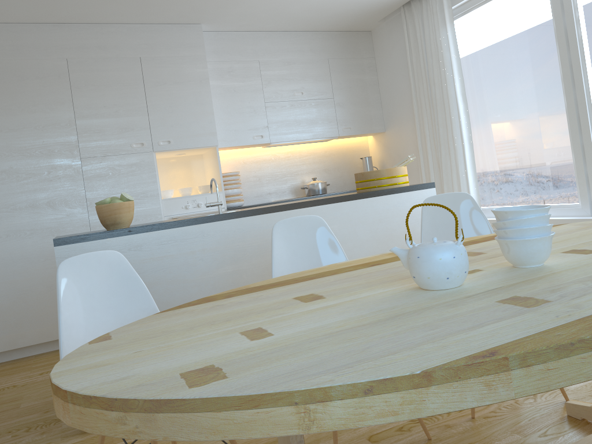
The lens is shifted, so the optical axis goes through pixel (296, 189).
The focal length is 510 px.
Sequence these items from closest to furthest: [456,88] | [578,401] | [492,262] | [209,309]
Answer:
[209,309]
[492,262]
[578,401]
[456,88]

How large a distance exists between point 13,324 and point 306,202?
2.66 metres

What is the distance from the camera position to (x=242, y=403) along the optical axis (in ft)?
2.47

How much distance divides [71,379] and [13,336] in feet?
12.1

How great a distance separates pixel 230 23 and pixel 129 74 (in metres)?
1.09

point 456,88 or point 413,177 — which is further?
point 413,177

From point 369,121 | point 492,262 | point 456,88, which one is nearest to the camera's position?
point 492,262

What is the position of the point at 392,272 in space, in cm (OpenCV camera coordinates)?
(29, 25, 156)

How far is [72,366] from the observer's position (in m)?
1.02

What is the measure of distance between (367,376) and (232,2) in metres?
4.15

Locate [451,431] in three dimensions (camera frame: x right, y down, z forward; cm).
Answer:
(61, 95, 200)

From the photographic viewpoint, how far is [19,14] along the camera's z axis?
4.03 metres

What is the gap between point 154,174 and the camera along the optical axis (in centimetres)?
454

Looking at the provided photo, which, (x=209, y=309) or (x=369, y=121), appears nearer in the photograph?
(x=209, y=309)

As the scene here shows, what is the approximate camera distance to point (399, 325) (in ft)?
3.26

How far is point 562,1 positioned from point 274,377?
3876 mm

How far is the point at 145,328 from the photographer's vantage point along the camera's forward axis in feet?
4.18

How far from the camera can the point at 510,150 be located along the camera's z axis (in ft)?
14.1

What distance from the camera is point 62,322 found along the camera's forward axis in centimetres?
165

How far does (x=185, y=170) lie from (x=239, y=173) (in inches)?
22.7

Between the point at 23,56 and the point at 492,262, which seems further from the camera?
the point at 23,56

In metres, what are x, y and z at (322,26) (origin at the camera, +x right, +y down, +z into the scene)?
(0.28, -1.72, 5.37)

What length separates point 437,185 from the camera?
4.94 meters
